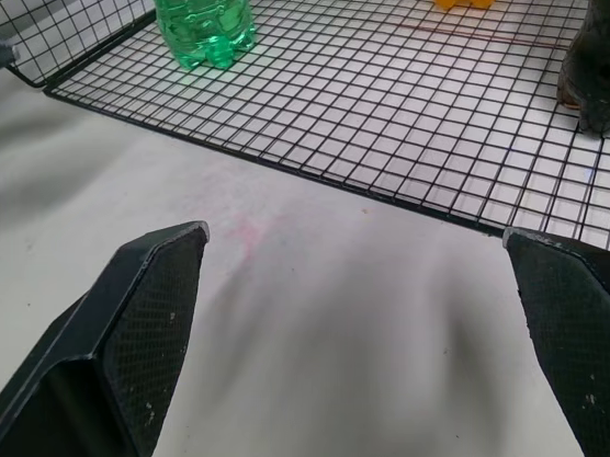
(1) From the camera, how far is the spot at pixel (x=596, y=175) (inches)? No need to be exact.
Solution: 7 in from the camera.
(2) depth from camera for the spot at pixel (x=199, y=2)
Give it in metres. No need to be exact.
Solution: 0.26 m from the camera.
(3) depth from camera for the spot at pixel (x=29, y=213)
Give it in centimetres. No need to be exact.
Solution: 24 cm from the camera.
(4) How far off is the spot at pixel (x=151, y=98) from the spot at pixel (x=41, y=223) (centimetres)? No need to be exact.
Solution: I'd say 12 cm.
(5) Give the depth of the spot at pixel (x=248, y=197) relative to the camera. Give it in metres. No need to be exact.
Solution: I'd say 0.22 m.
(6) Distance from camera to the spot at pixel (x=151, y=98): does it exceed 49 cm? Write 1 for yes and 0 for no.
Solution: 0
